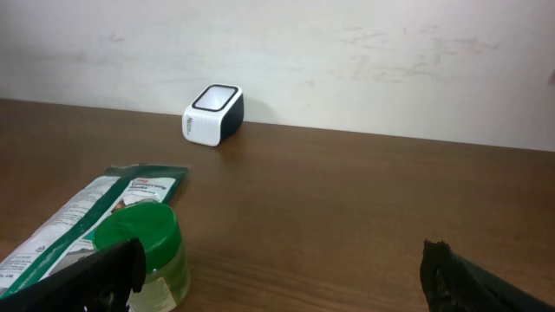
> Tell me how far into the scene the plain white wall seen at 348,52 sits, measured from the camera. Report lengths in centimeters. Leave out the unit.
54.4
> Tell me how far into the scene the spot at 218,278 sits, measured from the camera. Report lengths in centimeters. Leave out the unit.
28.7
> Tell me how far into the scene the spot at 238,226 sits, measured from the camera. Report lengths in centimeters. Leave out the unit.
35.4
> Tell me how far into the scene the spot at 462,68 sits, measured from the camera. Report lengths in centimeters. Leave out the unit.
51.0
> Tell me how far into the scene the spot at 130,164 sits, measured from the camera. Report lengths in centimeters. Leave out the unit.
48.8
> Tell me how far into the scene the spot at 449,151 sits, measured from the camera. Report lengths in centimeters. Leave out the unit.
53.6
